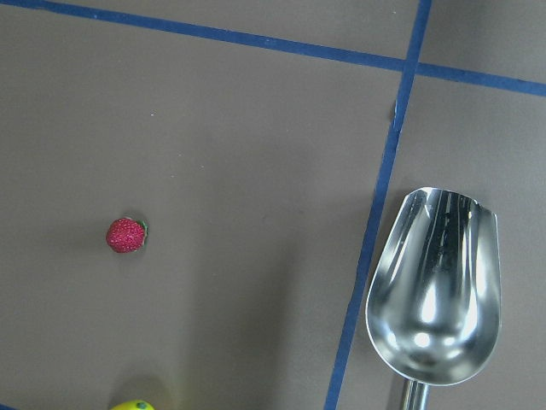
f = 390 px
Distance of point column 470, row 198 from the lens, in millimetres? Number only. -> 315
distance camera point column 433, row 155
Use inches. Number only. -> 12.8
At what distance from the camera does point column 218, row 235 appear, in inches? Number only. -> 13.9
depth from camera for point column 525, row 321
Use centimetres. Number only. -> 32.0
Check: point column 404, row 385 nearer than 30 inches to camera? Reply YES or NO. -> YES
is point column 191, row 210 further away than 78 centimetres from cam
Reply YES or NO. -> NO
